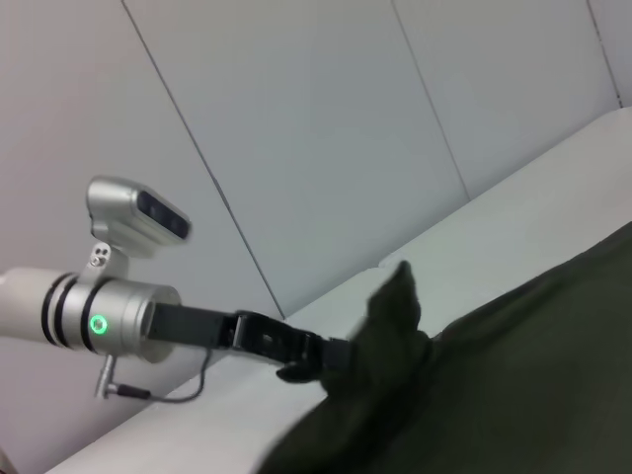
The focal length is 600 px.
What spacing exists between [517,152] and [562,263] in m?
0.463

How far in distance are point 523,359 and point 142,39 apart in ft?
1.975

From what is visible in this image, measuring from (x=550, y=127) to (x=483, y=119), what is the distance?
148 millimetres

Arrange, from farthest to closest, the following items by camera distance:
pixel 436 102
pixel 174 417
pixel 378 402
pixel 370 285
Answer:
pixel 436 102
pixel 370 285
pixel 174 417
pixel 378 402

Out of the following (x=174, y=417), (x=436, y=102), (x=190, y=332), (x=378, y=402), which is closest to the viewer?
(x=190, y=332)

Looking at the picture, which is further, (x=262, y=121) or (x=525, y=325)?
(x=262, y=121)

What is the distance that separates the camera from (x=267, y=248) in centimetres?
87.4

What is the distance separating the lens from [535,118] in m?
1.060

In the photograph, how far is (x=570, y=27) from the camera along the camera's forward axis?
3.499 feet

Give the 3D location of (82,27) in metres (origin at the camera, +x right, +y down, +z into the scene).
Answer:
(-0.294, -0.262, 0.744)

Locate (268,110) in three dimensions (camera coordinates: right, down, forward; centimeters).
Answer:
(-7.7, -18.6, 85.8)

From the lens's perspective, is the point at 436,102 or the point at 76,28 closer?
the point at 76,28

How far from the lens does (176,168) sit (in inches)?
31.87

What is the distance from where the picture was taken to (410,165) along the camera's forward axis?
0.964 metres

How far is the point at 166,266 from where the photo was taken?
0.814 metres

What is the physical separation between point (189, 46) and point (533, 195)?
528 mm

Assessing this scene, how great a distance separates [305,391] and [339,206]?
0.360 meters

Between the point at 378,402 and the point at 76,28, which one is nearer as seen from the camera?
the point at 378,402

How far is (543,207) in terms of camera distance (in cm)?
81.2

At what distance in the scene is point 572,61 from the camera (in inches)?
42.43

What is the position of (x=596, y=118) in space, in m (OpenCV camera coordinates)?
(0.507, -0.224, 1.113)

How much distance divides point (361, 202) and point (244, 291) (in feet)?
0.756

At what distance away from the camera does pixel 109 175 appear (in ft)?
2.540
